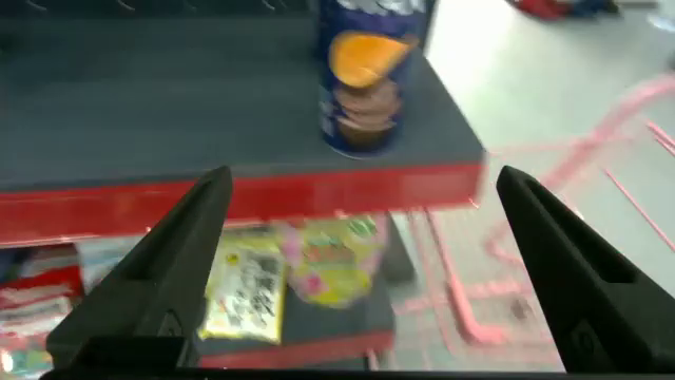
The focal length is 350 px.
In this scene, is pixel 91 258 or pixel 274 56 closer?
pixel 274 56

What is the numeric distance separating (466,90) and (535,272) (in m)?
2.329

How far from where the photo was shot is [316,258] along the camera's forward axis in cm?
55.0

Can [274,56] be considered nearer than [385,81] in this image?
No

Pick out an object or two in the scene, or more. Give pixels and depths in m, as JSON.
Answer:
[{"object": "navy cardboard chip can", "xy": [364, 75], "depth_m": 0.228}]

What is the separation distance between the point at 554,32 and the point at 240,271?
132.35 inches

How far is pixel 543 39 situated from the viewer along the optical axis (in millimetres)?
2777

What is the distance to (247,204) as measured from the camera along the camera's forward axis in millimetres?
270

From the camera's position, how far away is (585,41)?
284.2cm

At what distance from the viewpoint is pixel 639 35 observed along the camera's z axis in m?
3.004

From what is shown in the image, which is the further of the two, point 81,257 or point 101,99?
point 81,257

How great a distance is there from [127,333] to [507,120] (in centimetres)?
226.7

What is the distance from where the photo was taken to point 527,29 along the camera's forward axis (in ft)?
9.387

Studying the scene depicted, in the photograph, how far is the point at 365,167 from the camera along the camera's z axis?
0.905 ft

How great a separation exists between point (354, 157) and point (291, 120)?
72 millimetres

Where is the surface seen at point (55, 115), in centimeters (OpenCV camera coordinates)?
(-23.8, -6.4, 29.5)

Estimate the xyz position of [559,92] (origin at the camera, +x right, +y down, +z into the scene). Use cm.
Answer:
(149.2, -65.1, 229.1)

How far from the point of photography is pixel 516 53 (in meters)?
2.590
